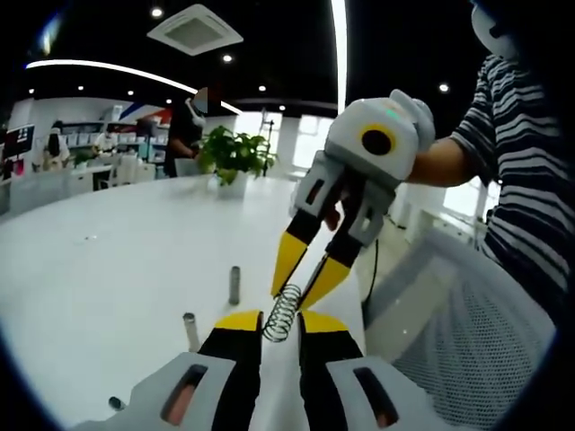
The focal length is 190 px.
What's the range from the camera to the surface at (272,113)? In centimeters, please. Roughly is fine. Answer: 459 centimeters.
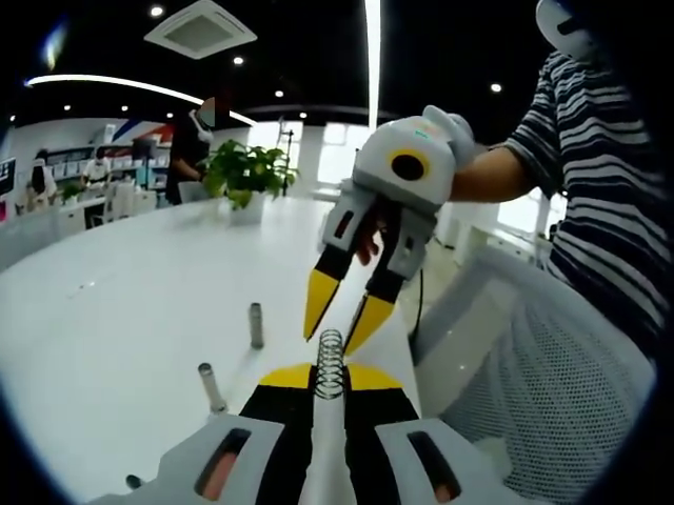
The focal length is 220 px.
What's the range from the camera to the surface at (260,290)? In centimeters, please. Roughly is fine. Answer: 36 centimeters.
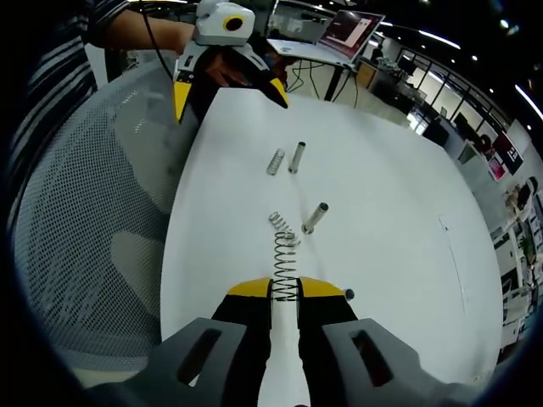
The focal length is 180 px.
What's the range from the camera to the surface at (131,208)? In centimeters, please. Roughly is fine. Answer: 18 centimeters.
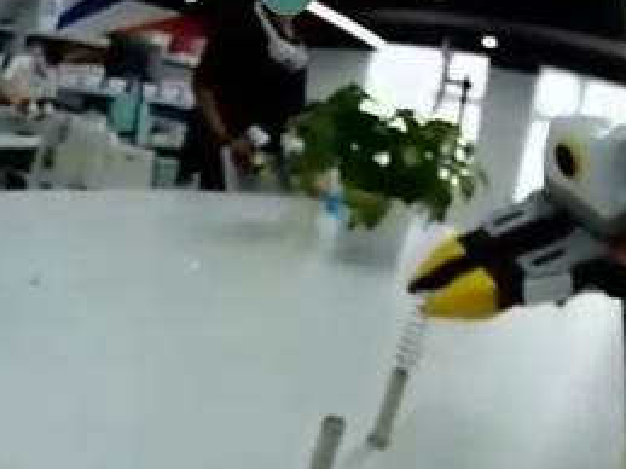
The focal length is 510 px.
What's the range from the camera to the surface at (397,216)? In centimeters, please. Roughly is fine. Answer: 97 centimeters.
